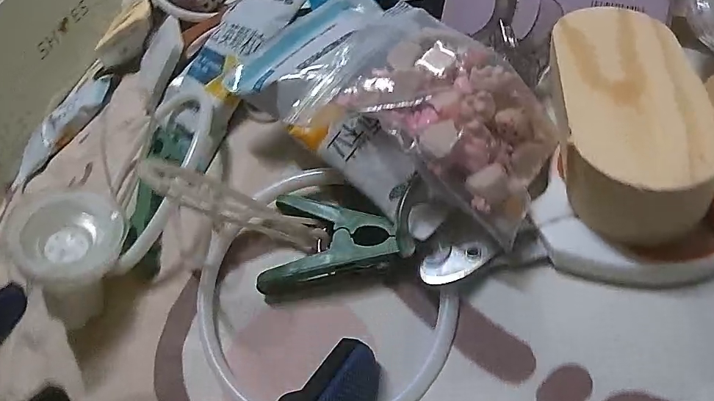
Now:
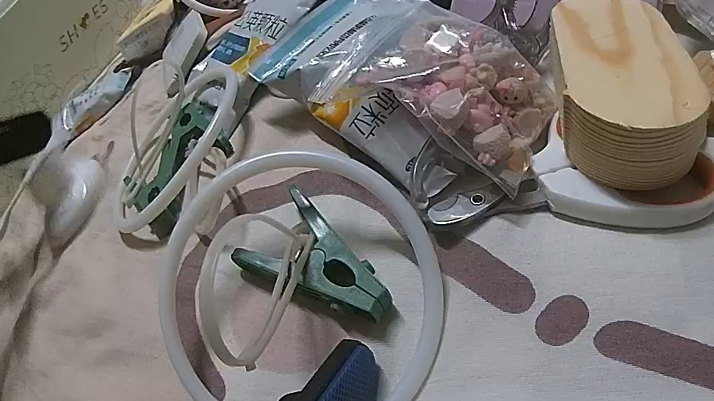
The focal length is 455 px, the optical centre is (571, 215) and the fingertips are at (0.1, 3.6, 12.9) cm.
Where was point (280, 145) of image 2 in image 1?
[261, 179]
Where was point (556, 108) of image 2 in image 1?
[557, 143]
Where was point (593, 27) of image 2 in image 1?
[600, 53]
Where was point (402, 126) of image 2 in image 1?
[388, 148]
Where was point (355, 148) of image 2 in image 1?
[336, 173]
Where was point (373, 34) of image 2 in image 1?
[358, 48]
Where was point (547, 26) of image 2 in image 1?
[548, 43]
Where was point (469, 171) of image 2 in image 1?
[461, 216]
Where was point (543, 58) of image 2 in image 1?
[542, 78]
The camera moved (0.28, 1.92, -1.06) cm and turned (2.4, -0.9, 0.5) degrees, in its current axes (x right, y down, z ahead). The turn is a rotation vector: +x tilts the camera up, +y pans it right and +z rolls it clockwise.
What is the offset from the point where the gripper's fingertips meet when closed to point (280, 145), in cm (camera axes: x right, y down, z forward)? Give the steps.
Match in image 1: (261, 179)
Lens distortion: too large to triangulate
Depth ≈ 13.8 cm
Right of the camera ≈ -10.5 cm
Down from the camera ≈ -2.5 cm
Offset = (right, down, depth) − fingertips = (-10.5, -2.5, 13.8) − (0.1, 3.6, 12.9) = (-10.6, -6.1, 0.9) cm
Would closing now pinch that exact spot? no
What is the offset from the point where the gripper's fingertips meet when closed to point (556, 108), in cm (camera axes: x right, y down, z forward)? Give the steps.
Match in image 1: (557, 143)
Lens distortion: small
Without the rotation = (557, 143) rotated by (-2.4, 0.9, -0.5) degrees = (564, 163)
Disparity in y = 163 − 108 = 55 px
Pixels from centre = 163 − 215 = -52 px
Depth = (focal length × move down − pixels from centre × move ahead) ÷ disparity = (455 × 1.92 − (-52) × (-1.06)) ÷ 55 = (873.6 − 55.12) ÷ 55 = 818.48 ÷ 55 = 14.9 cm
Right of the camera = (x − centre x) × depth ÷ focal length = (556 − 571) × 14.9 ÷ 455 = -0.5 cm
Down from the camera = (y − centre y) × depth ÷ focal length = (108 − 215) × 14.9 ÷ 455 = -3.5 cm
Offset = (right, down, depth) − fingertips = (-0.5, -3.5, 14.9) − (0.1, 3.6, 12.9) = (-0.6, -7.1, 2.0) cm
Would closing now pinch that exact spot? no
